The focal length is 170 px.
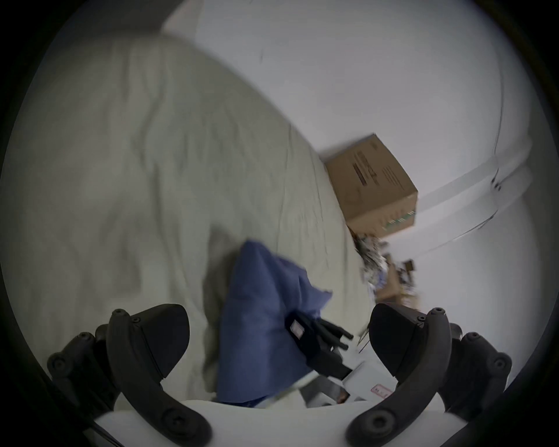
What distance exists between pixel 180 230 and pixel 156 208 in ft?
0.112

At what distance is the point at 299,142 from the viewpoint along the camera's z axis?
2.506 ft

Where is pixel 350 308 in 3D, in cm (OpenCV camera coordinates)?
(25.3, 30.1, 50.7)

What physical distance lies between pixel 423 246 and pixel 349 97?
2692mm

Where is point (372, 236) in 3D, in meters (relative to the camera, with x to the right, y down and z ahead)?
(0.714, 0.093, 1.145)

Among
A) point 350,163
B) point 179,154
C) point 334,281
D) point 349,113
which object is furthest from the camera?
point 350,163

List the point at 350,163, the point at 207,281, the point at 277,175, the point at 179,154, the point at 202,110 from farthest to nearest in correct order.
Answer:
the point at 350,163 > the point at 277,175 > the point at 202,110 > the point at 179,154 > the point at 207,281

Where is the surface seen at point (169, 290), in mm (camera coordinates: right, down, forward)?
(-98, 60, 119)

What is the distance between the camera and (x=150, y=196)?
132 millimetres

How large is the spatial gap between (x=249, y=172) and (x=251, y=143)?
0.102m

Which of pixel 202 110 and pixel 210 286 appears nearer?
pixel 210 286

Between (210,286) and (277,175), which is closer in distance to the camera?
(210,286)

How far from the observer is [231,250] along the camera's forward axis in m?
0.198

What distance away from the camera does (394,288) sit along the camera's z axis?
1.491 m

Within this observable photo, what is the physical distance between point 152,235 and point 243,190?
165 mm

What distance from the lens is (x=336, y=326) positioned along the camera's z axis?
216 millimetres

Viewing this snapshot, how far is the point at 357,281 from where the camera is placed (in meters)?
0.687

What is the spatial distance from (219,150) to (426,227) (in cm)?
318.0

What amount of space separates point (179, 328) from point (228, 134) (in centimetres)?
32.9

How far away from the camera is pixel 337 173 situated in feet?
3.687

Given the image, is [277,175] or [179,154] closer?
[179,154]

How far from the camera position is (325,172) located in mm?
1022

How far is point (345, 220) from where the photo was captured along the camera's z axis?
3.155ft
